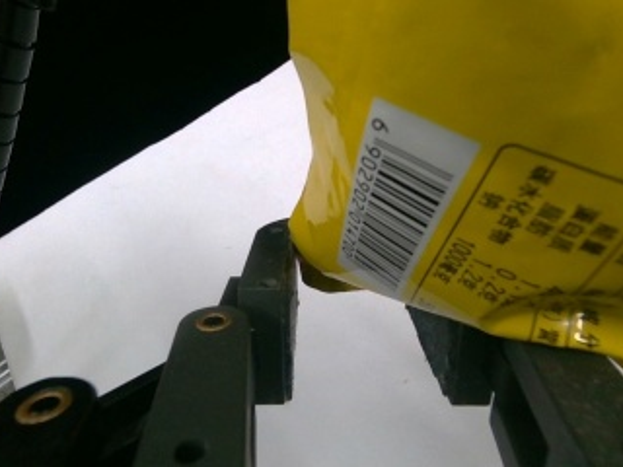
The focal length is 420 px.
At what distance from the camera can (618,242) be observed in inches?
2.14

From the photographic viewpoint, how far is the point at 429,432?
0.197 meters

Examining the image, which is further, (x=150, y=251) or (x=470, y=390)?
(x=150, y=251)

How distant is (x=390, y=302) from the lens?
24.9 cm

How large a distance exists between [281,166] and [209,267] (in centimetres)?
11.1

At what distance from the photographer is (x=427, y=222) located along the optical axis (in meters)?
0.061

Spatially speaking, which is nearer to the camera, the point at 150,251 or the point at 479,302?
the point at 479,302

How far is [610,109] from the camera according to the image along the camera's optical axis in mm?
45

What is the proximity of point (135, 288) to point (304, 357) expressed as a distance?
147 millimetres

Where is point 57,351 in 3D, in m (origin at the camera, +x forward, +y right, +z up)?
(0.290, -0.173, -0.081)

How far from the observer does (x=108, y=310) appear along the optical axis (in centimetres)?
30.3

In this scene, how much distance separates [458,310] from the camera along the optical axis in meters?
0.069

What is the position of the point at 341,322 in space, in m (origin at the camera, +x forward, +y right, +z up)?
(0.249, 0.018, -0.052)

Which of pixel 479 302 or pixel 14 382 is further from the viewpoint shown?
pixel 14 382

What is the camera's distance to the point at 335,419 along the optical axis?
212 mm

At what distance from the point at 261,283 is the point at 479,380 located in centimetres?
4.5

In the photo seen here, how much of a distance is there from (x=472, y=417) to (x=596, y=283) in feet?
0.531

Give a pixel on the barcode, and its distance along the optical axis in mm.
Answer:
(400,201), 61 mm
